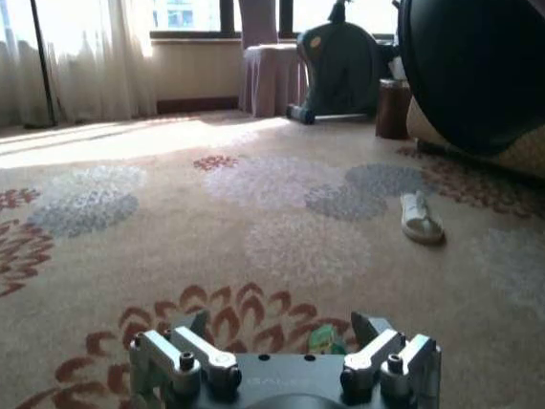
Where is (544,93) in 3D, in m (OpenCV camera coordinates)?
(0.279, -0.086, 0.329)

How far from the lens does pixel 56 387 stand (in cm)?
45.6

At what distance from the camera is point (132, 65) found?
103.57 inches

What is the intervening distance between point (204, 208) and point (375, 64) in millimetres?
2054

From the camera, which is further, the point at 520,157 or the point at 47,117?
the point at 47,117

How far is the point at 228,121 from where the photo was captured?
2.404 meters

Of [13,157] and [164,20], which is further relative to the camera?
[164,20]

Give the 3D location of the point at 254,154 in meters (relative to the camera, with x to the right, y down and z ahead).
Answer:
(-0.092, -0.190, 1.580)

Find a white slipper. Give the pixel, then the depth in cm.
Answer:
[422,219], 86.5 cm

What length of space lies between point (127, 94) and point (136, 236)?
6.816ft

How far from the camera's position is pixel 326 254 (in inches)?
30.57

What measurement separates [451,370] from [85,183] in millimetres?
1302

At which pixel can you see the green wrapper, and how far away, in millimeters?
(326, 341), 467 millimeters

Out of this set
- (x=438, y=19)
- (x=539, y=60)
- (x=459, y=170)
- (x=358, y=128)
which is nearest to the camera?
(x=539, y=60)

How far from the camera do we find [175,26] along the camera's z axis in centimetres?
291.2

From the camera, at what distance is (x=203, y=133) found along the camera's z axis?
2.035 metres

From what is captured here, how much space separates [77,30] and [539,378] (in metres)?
3.041

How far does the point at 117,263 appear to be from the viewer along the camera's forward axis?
2.429ft

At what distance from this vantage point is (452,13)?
1.152ft
